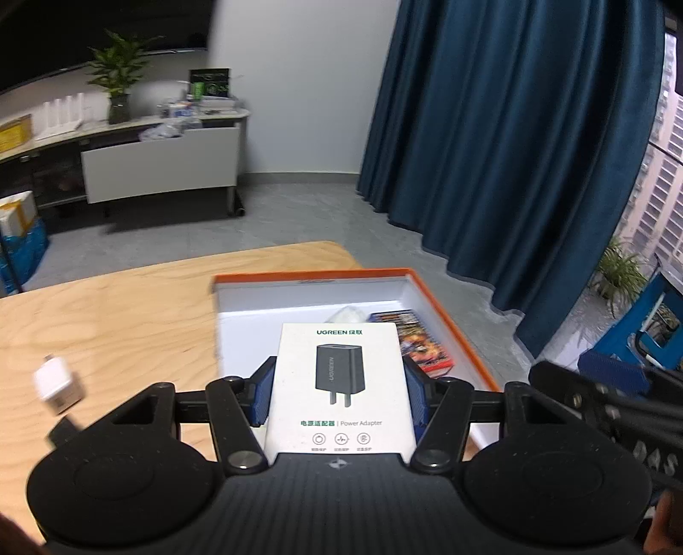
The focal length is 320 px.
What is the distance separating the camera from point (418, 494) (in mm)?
49

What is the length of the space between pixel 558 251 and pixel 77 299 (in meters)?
1.146

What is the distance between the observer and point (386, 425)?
0.097 m

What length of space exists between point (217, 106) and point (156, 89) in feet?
1.213

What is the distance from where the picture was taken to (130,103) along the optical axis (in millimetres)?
1067

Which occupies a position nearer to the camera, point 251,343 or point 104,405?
point 104,405

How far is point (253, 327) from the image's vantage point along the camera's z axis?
1.062 feet

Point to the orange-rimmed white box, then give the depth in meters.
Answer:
[452, 324], 0.312 meters

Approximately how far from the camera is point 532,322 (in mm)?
890

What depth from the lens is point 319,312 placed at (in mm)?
357

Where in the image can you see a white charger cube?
[58, 386]

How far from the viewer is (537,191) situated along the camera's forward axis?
877mm

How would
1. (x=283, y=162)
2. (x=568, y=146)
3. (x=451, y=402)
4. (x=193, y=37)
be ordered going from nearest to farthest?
(x=451, y=402) → (x=568, y=146) → (x=193, y=37) → (x=283, y=162)

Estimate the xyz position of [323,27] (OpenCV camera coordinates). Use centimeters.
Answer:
(-7.5, -130.0, 115.6)

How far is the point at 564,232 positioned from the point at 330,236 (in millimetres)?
914

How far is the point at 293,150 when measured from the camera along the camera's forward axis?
63.40 inches

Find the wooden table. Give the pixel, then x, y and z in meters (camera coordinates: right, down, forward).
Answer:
(127, 320), at (-0.235, 0.033, 0.296)

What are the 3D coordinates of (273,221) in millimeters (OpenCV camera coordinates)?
(-288, -308, 1357)

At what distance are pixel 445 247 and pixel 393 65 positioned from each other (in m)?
0.940

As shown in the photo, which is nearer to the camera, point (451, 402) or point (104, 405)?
point (451, 402)

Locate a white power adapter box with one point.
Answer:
(337, 384)
